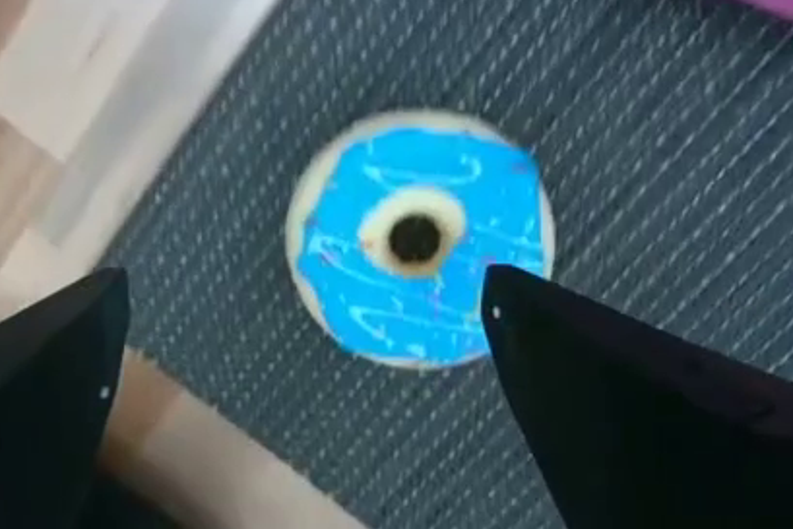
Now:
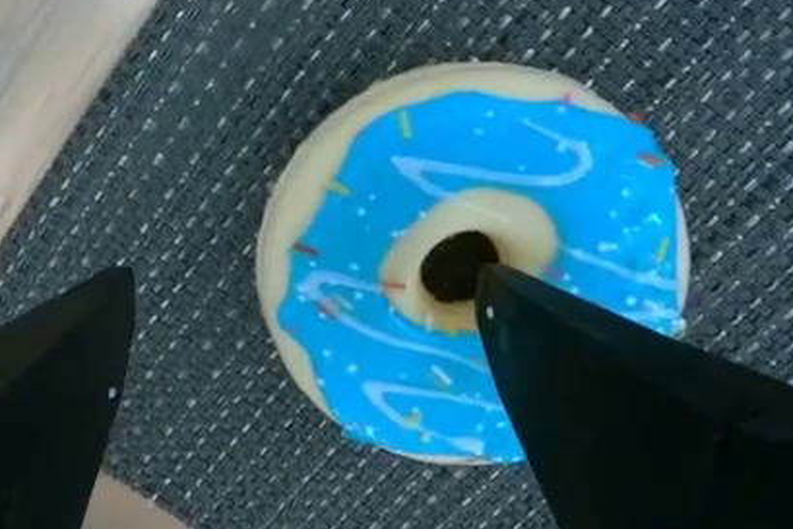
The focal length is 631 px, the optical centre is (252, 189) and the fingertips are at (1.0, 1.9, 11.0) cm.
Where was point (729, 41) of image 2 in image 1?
[591, 96]
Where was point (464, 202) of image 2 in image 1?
[409, 194]
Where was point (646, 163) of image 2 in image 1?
[516, 171]
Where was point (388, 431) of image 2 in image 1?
[365, 340]
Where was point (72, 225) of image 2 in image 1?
[168, 214]
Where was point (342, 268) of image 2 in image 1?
[335, 233]
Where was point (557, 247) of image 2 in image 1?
[466, 221]
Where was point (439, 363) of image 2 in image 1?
[395, 294]
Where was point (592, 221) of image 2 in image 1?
[484, 205]
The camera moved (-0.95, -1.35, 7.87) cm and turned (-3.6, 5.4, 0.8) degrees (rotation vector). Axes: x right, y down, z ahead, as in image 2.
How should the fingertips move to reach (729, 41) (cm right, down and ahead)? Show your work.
Match in image 1: (591, 96)
Lens distortion: small
Corrected for the turn = (591, 96) rotated by (3.6, -5.4, -0.8) degrees = (520, 56)
Parallax in x = 520 − 729 = -209 px
Pixels from centre = 520 − 252 = 268 px
Depth = (focal length × move right − pixels from centre × move ahead) ÷ parallax = (631 × (-0.95) − 268 × 7.87) ÷ (-209) = (-599.45 − 2109.16) ÷ (-209) = -2708.61 ÷ (-209) = 13.0 cm
Right of the camera ≈ 10.0 cm
Down from the camera ≈ -3.1 cm
From the fingertips = (right, down, depth) − fingertips = (10.0, -3.1, 13.0) − (1.0, 1.9, 11.0) = (9.0, -5.0, 2.0) cm
If I closed now, would that point be between the fingertips? no
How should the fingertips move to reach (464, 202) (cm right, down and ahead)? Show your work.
Match in image 1: (409, 194)
Lens distortion: small
Corrected for the turn = (409, 194) rotated by (3.6, -5.4, -0.8) degrees = (347, 153)
Parallax in x = 347 − 464 = -117 px
Pixels from centre = 347 − 252 = 95 px
Depth = (focal length × move right − pixels from centre × move ahead) ÷ parallax = (631 × (-0.95) − 95 × 7.87) ÷ (-117) = (-599.45 − 747.65) ÷ (-117) = -1347.1 ÷ (-117) = 11.5 cm
Right of the camera = (x − centre x) × depth ÷ focal length = (464 − 252) × 11.5 ÷ 631 = 3.9 cm
Down from the camera = (y − centre y) × depth ÷ focal length = (202 − 189) × 11.5 ÷ 631 = 0.2 cm
From the fingertips = (right, down, depth) − fingertips = (3.9, 0.2, 11.5) − (1.0, 1.9, 11.0) = (2.9, -1.7, 0.5) cm
If I closed now, would that point be between the fingertips? maybe
